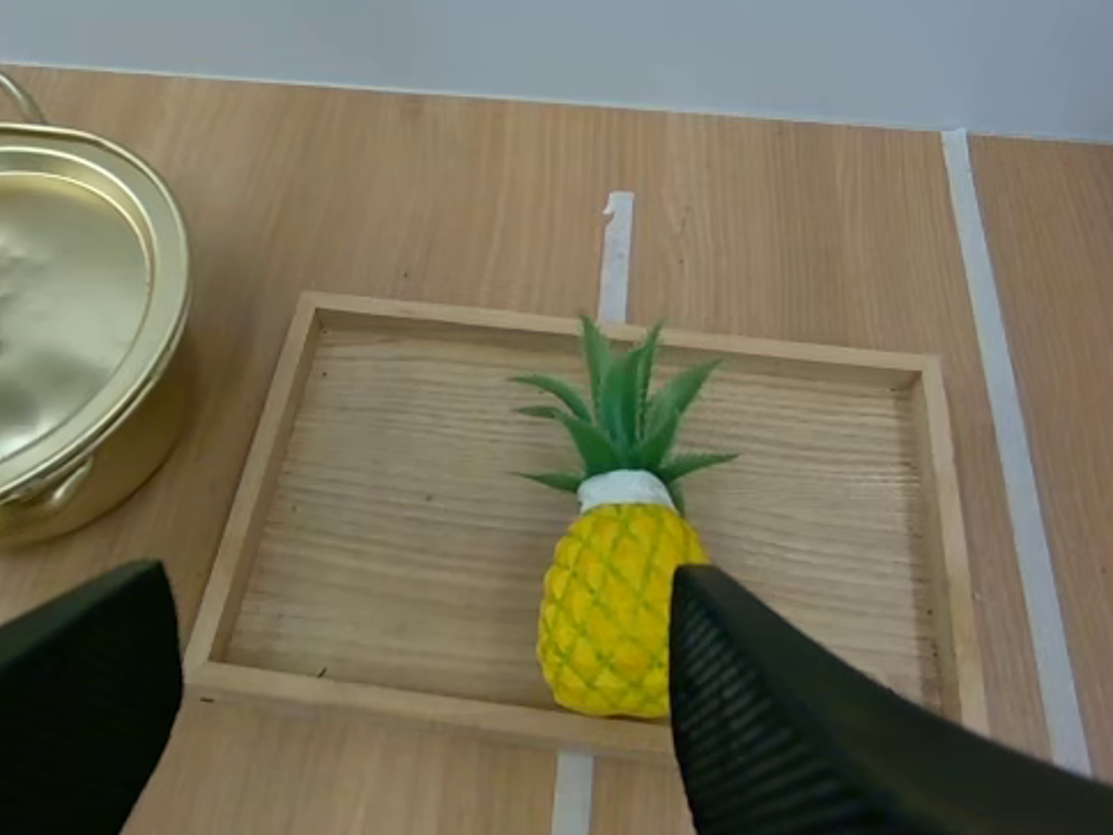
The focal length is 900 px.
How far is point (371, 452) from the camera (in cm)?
34.9
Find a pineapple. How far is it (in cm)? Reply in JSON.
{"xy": [605, 583], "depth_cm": 26.3}
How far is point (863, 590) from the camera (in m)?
0.317
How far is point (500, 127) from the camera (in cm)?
45.1
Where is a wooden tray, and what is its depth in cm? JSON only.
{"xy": [387, 548], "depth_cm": 32.8}
